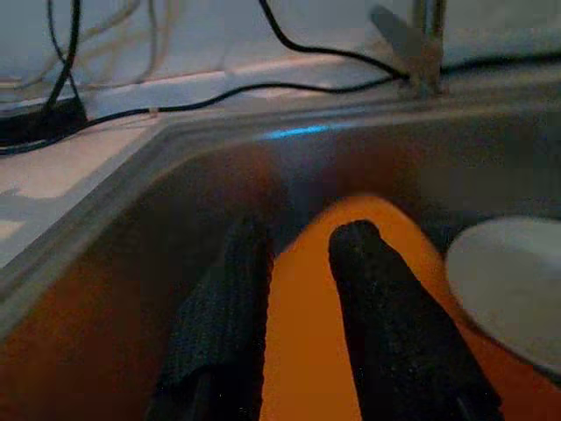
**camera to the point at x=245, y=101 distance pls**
about 387 millimeters

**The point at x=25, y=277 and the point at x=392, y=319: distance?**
about 205 millimeters

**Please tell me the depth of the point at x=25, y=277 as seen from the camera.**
about 192 millimeters

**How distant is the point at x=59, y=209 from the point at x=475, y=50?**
about 400 millimeters

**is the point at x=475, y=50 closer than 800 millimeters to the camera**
yes

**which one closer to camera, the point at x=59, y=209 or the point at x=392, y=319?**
the point at x=392, y=319

